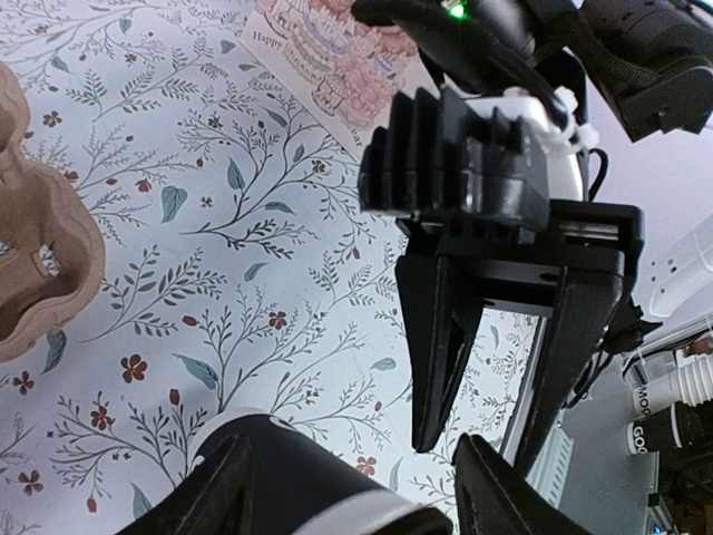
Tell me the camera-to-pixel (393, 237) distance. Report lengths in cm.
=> 37.0 centimeters
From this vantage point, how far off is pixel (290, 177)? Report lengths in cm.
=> 32.7 centimeters
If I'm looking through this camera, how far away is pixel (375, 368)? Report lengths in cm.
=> 28.9 centimeters
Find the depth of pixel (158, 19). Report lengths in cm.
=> 32.1 centimeters
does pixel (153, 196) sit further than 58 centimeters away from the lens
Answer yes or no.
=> No
